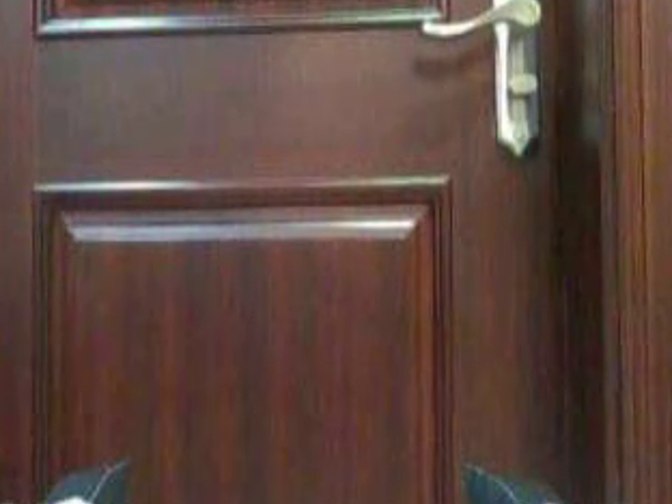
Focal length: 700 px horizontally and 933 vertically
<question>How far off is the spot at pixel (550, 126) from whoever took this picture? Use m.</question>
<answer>about 0.750 m</answer>
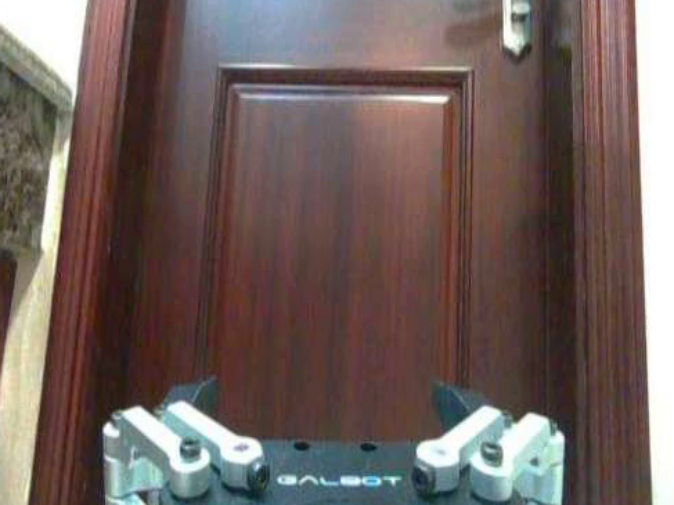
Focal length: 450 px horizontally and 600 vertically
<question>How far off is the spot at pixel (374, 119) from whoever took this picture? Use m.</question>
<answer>about 0.772 m</answer>
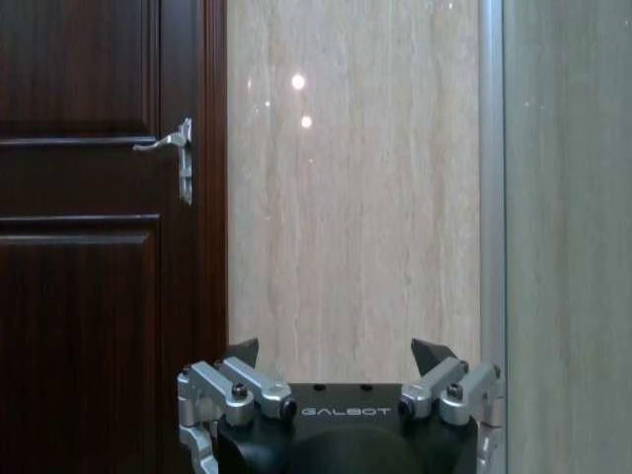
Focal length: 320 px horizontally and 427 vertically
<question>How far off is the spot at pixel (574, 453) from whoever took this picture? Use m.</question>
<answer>about 0.636 m</answer>
